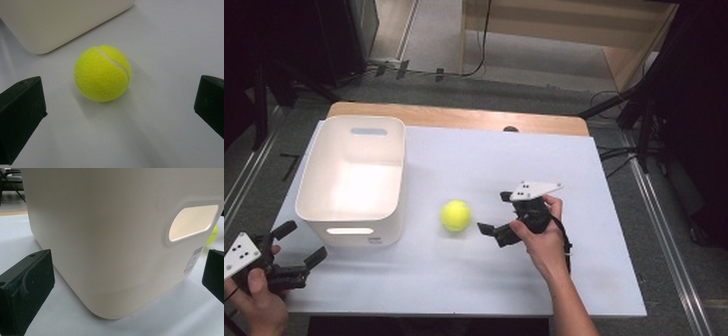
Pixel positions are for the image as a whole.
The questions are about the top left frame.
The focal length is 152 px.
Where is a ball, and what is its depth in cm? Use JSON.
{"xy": [103, 73], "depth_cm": 15.2}
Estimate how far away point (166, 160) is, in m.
0.149
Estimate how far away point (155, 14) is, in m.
0.295
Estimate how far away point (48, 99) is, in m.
0.211
